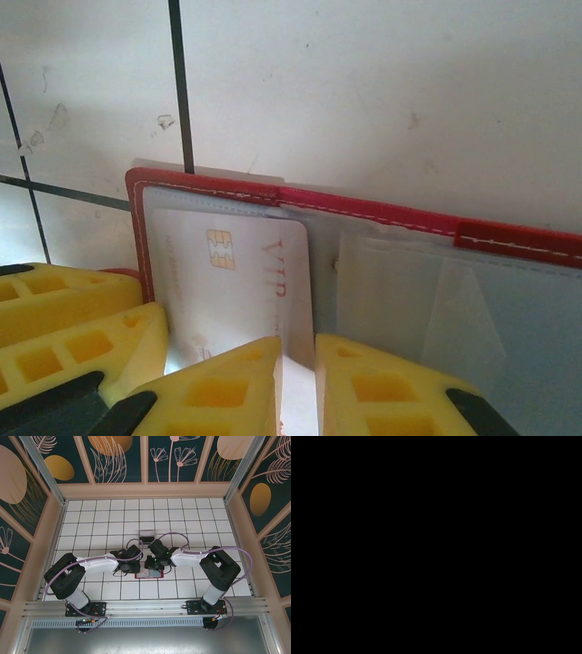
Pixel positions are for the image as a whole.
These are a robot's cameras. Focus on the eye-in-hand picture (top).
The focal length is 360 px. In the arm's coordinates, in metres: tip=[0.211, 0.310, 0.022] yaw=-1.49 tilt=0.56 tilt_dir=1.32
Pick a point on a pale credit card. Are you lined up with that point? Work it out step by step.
Pale credit card: at (237, 283)
Going straight down, the gripper lands at: (303, 349)
Error right in the image ≈ -0.020 m
Error up in the image ≈ 0.015 m
Image right, in the arm's axes = (cos(yaw), sin(yaw)) = (cos(-1.49), sin(-1.49)) = (0.081, -0.997)
Image up, in the arm's axes = (-sin(yaw), cos(yaw)) = (0.997, 0.081)
Move = error right × image right + error up × image up = -0.020 × (0.081, -0.997) + 0.015 × (0.997, 0.081) = (0.013, 0.021) m
Target = tip + move = (0.211, 0.310) + (0.013, 0.021) = (0.224, 0.331) m
Length of the move = √(0.013² + 0.021²) = 0.025 m
Lined up (within 0.02 m)? 0.025 ≥ 0.02, so no
